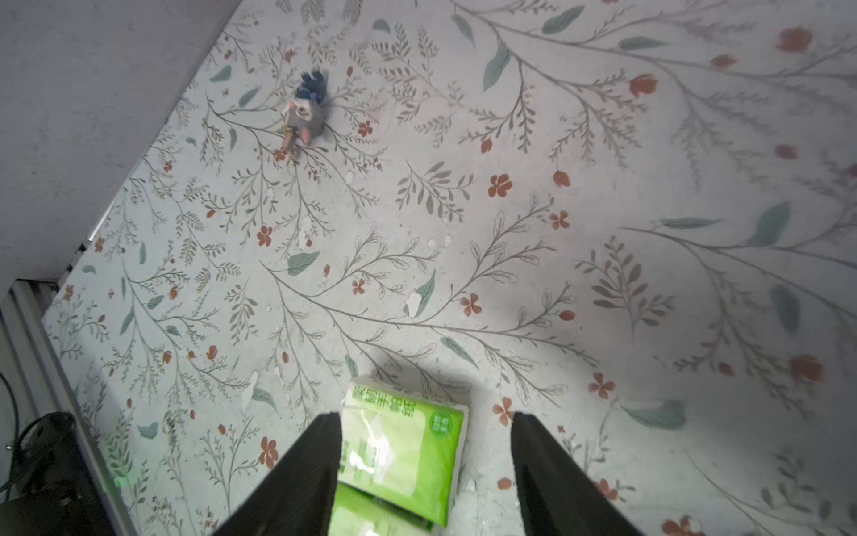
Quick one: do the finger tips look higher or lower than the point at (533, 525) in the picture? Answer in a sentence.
The finger tips are higher in the picture.
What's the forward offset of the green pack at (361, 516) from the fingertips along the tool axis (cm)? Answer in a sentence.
The approach depth from the fingertips to the green pack at (361, 516) is about 2.6 cm.
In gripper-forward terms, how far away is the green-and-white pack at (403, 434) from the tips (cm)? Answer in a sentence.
The fingertips would draw even with the green-and-white pack at (403, 434) after a forward move of 4.7 cm.
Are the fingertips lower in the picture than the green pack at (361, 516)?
No.
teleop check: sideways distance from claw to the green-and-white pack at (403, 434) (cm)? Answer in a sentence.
The lateral move that lines the hand up with the green-and-white pack at (403, 434) is 1.3 cm left.
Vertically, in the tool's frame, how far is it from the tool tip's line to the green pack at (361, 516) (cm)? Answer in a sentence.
In the tool frame, the up-or-down offset from the tool line to the green pack at (361, 516) is 10.2 cm down.
